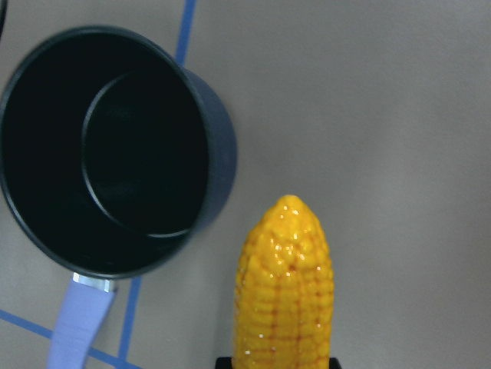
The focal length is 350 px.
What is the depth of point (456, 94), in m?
0.267
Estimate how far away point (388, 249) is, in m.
0.290
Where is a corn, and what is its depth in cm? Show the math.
Location: (284, 280)
Edges: (236, 281), (333, 284)
Apparent span = sqrt((333 - 236)^2 + (284 - 281)^2) = 97 px
Physical span: about 3.9 cm
Depth = focal length * physical span / apparent span = 350 * 3.9 / 97 = 14.1 cm
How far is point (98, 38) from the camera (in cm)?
24.9
